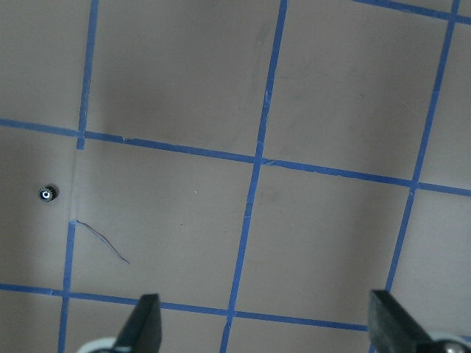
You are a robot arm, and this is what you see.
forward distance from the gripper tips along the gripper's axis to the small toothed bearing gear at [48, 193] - 31.1 centimetres.
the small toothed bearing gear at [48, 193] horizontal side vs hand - Left.
